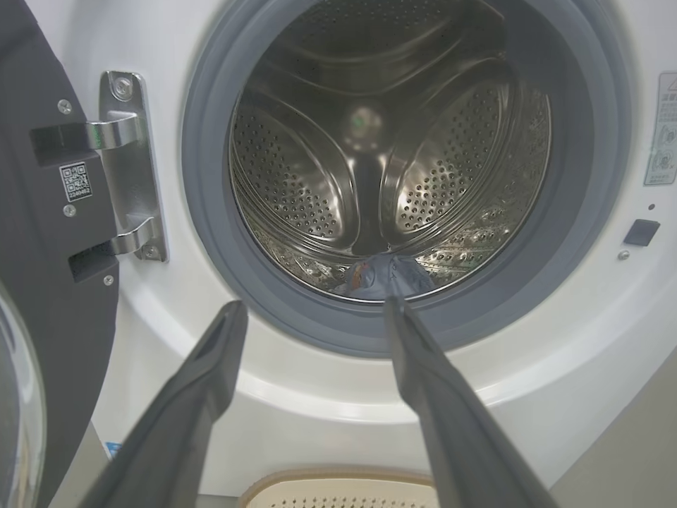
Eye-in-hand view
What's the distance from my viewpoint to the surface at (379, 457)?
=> 40.8 cm
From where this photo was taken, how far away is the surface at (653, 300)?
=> 29.8 cm
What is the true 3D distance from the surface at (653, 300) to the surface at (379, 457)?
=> 31.3 cm
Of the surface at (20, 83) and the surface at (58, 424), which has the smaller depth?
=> the surface at (20, 83)
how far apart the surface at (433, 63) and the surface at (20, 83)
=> 48.8 cm
